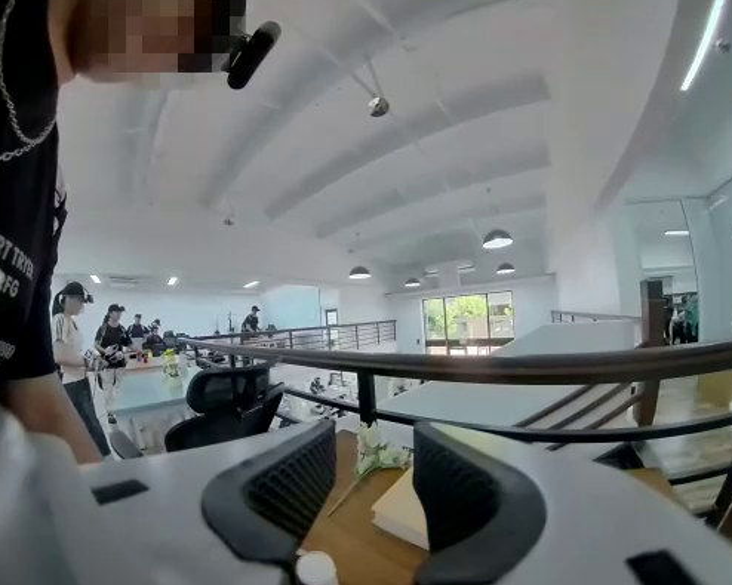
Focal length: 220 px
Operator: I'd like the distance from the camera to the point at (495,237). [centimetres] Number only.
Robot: 331.3
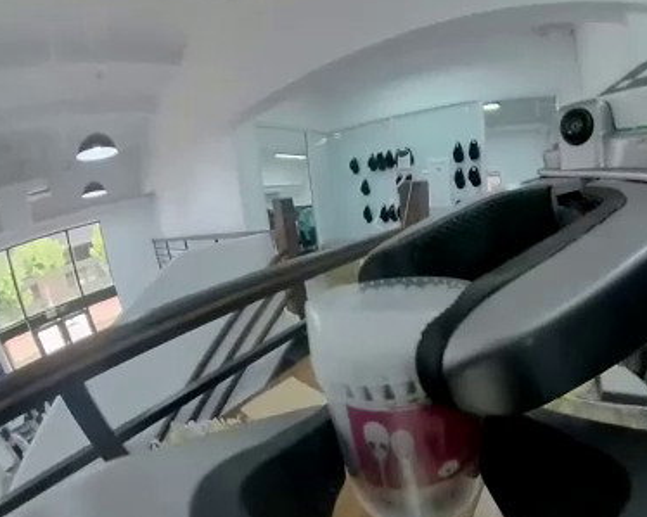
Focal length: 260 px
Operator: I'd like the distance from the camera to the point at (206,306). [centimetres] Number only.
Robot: 68.9
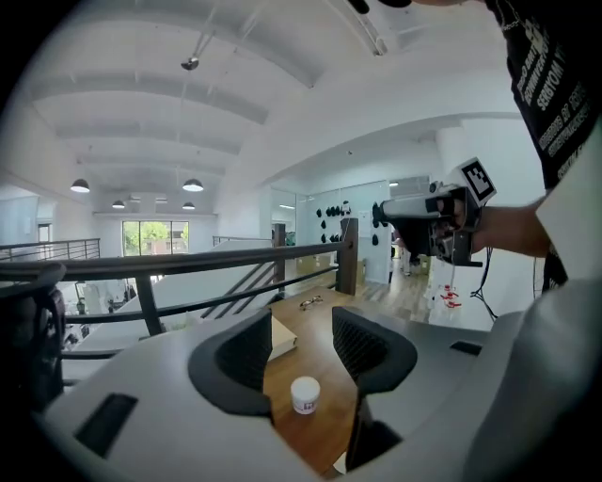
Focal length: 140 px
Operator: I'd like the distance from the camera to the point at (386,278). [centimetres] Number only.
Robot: 299.0
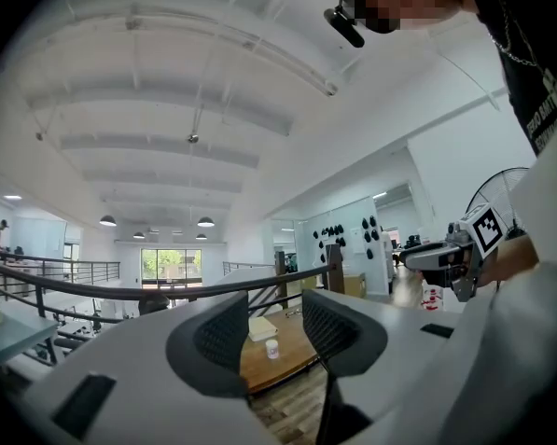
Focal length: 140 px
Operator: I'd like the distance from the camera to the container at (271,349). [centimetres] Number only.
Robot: 51.9
